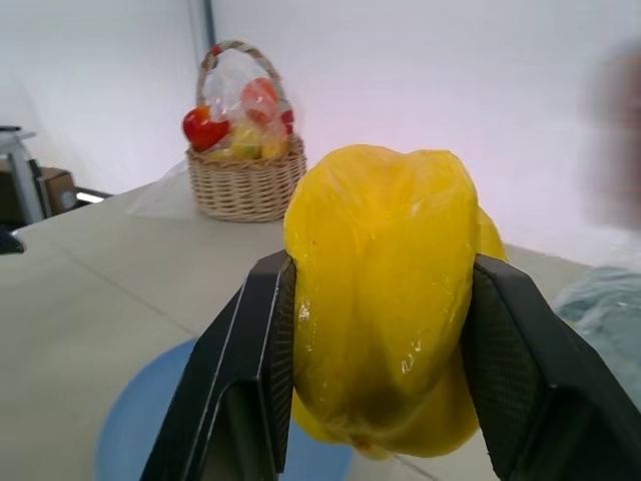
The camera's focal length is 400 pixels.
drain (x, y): not in frame
camera proximity point (242, 189) vs point (392, 441): point (392, 441)
can see the fruit: yes
